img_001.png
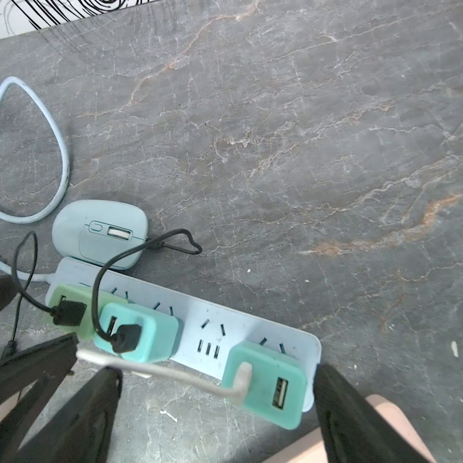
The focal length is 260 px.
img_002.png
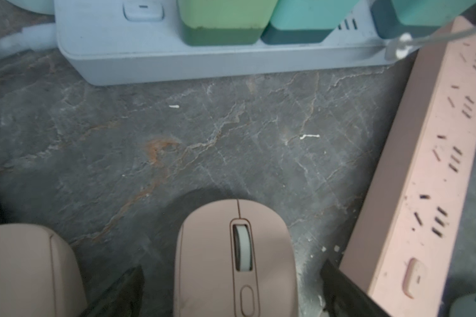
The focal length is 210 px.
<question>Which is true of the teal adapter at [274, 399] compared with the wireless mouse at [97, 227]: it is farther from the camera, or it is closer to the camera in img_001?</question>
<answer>closer</answer>
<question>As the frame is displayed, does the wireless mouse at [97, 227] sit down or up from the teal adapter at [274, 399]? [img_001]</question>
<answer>up</answer>
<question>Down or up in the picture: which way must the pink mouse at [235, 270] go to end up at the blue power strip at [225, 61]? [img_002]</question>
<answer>up</answer>
